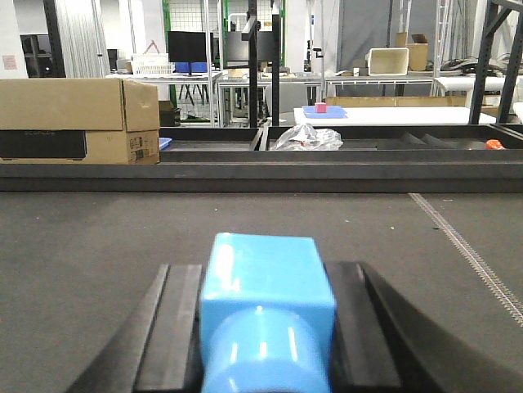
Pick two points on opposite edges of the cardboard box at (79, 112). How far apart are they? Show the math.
Physical span ≈ 20.9 cm
Endpoints: (79, 79), (79, 162)
Span in pixels = 162 − 79 = 83 px
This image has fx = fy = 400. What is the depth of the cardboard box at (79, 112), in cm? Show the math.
Depth = focal length × physical span ÷ span in pixels = 400 × 20.9 ÷ 83 = 100.7 cm
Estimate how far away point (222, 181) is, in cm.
102.2
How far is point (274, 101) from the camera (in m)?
1.948
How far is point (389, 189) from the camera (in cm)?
100.8
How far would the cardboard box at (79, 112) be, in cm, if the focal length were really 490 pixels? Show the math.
Depth = focal length × physical span ÷ span in pixels = 490 × 20.9 ÷ 83 = 123.4 cm
